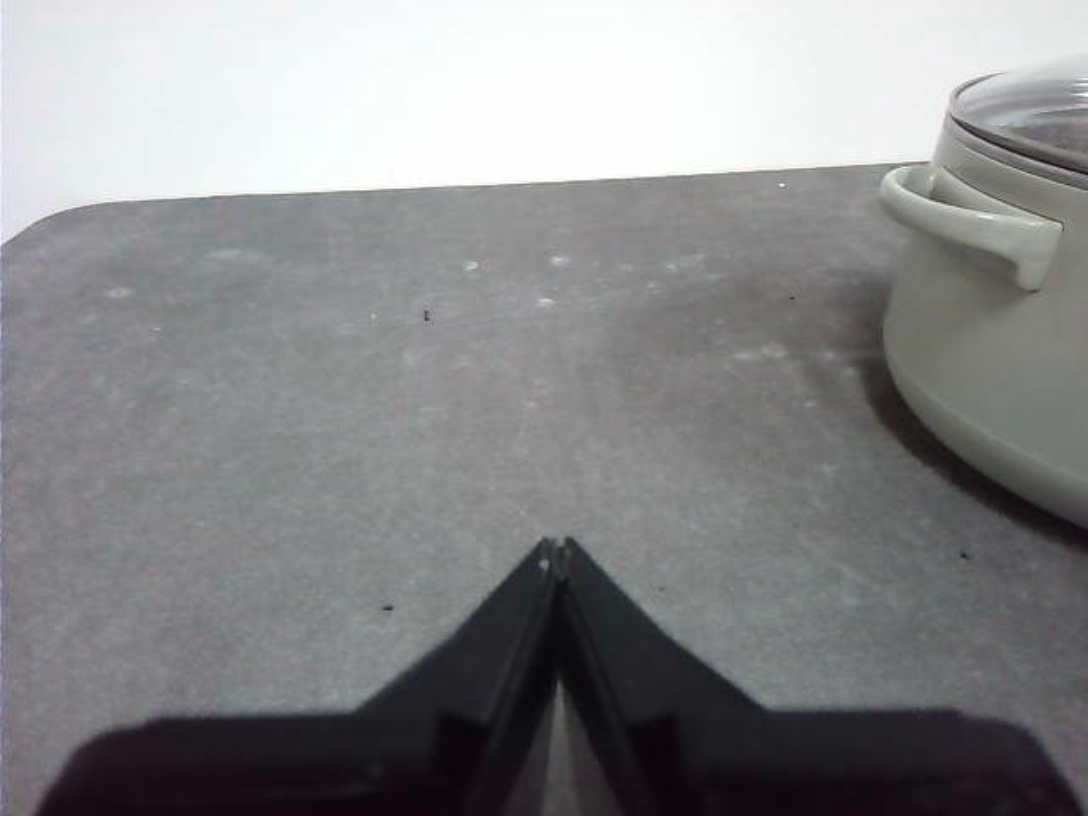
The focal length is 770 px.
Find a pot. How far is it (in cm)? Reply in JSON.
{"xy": [988, 359], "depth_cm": 29.5}
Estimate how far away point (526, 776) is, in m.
0.096
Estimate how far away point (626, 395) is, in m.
0.401
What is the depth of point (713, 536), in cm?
31.1
